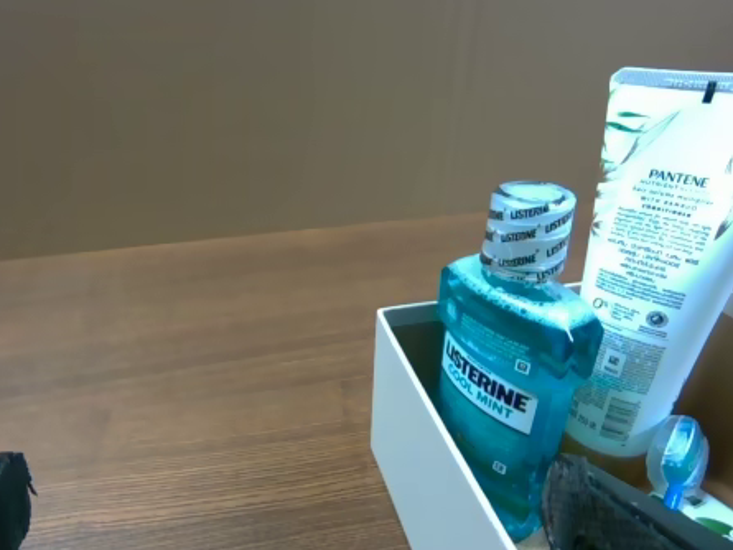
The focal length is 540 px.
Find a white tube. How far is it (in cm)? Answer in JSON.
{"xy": [710, 142], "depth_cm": 21.5}
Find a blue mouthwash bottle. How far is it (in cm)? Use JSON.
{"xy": [524, 330], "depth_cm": 21.5}
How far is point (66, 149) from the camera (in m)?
0.553
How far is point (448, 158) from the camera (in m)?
0.615
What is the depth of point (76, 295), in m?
0.521
